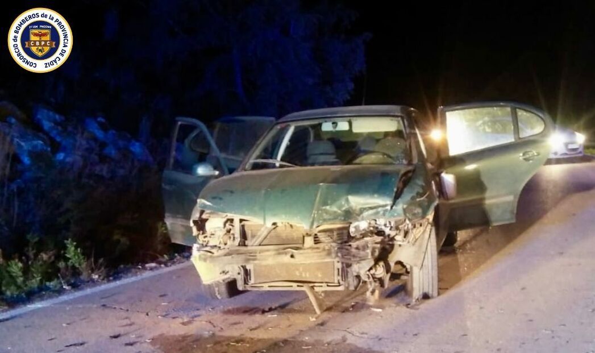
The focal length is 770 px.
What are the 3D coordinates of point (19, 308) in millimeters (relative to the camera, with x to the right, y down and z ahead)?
(-2597, 1235, 7145)

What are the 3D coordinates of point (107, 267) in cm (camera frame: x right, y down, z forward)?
(-221, 106, 890)

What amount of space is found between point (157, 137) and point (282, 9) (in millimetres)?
4069

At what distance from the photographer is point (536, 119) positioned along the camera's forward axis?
27.9ft

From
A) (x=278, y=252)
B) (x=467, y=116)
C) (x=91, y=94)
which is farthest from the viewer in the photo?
(x=91, y=94)

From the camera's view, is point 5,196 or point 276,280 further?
point 5,196

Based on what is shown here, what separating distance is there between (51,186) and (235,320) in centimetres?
480

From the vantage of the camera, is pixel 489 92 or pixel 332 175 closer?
pixel 332 175

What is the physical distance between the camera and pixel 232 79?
17.9 metres

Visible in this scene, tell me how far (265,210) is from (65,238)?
4.24 meters

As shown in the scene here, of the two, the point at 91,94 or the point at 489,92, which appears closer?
the point at 91,94

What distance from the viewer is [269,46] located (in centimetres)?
1773

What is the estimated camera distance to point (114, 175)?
1180cm

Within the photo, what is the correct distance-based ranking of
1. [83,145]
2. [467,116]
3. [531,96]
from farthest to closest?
[531,96], [83,145], [467,116]

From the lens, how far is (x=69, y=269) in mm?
8430

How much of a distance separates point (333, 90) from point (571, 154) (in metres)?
6.27

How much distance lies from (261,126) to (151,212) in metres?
2.67

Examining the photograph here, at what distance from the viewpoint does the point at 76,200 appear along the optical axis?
9.55m

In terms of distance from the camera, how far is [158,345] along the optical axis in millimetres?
5707

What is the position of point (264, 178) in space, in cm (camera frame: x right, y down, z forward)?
(-29, 1, 666)

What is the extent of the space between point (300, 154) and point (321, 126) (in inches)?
14.5

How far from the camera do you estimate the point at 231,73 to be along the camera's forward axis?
1784 cm

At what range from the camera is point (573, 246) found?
836 cm
